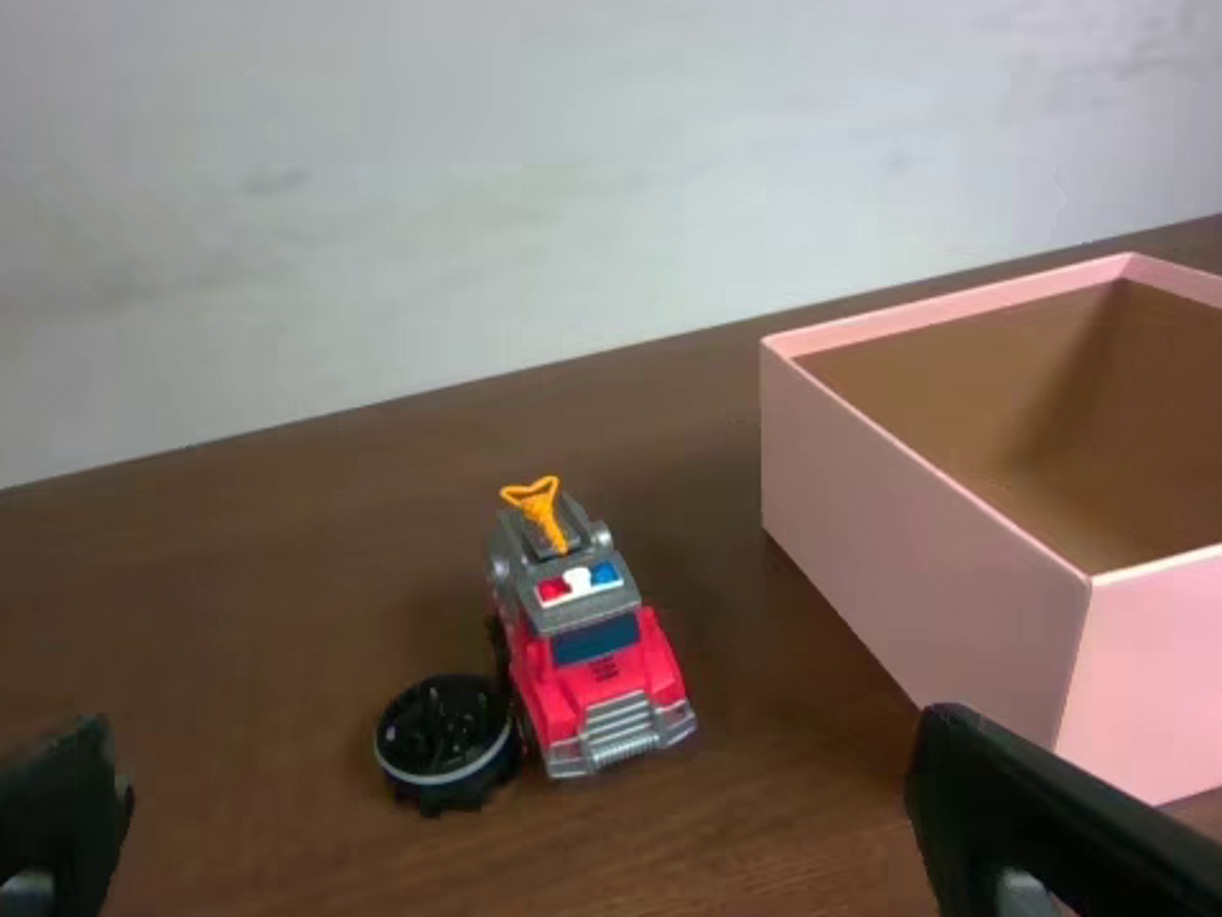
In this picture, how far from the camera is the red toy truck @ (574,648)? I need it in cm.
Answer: 28.5 centimeters.
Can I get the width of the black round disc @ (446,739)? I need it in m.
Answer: 0.051 meters.
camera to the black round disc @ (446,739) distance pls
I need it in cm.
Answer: 30.3 centimeters.
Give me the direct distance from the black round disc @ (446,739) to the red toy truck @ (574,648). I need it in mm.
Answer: 62 millimeters.
